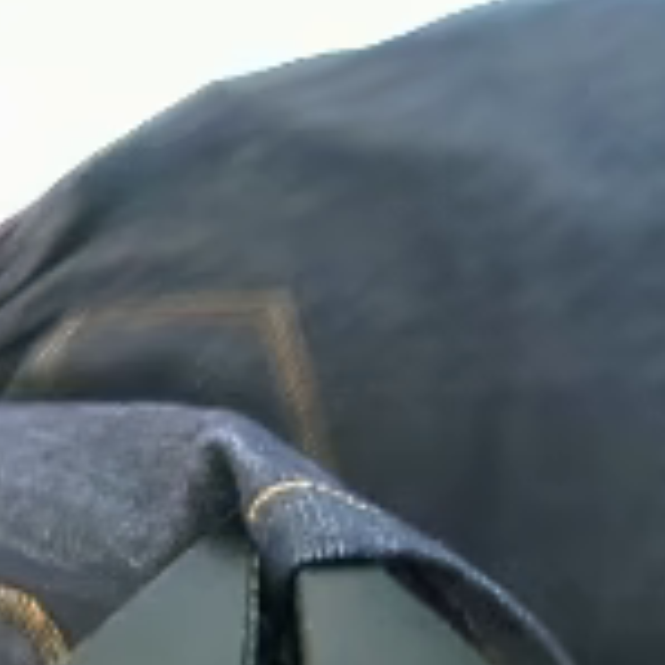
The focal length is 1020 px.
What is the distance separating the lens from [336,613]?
0.402 ft

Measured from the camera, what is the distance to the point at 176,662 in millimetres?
107

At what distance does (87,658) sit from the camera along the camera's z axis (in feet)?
0.350

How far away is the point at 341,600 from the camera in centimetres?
12.6

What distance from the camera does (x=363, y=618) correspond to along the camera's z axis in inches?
4.75

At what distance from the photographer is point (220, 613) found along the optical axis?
0.120 metres

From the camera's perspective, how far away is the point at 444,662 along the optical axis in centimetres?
11.0

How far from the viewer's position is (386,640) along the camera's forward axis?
0.115 meters

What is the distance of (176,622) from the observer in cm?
11.6
